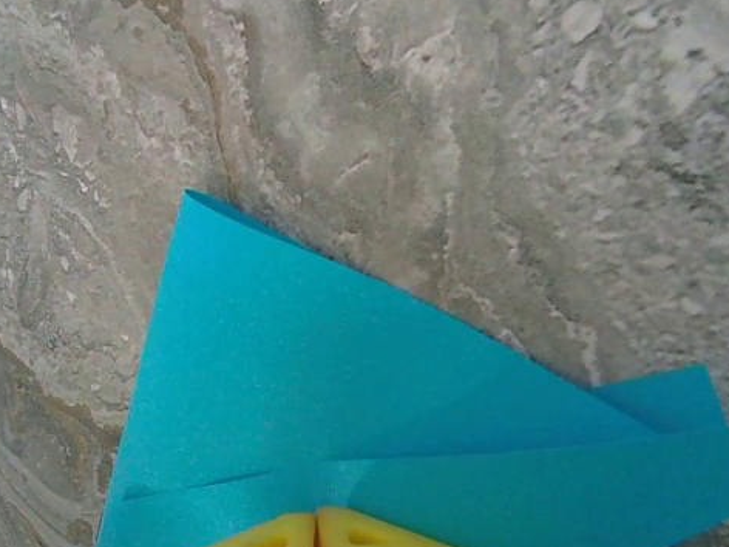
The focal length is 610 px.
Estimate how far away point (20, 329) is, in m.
0.135
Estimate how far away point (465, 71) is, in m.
0.073
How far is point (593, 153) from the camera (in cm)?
6.6
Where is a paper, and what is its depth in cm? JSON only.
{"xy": [301, 387], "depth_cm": 9.0}
